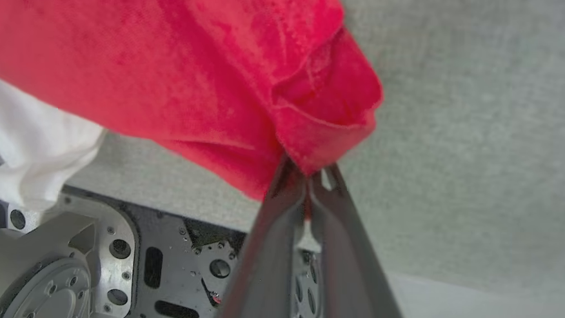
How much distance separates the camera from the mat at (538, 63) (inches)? 3.6
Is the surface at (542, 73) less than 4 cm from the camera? no
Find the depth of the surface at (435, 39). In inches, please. 3.7
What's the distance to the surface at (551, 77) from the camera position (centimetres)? 9.3
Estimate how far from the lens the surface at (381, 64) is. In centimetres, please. 10.0
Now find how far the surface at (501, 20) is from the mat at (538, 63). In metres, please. 0.020
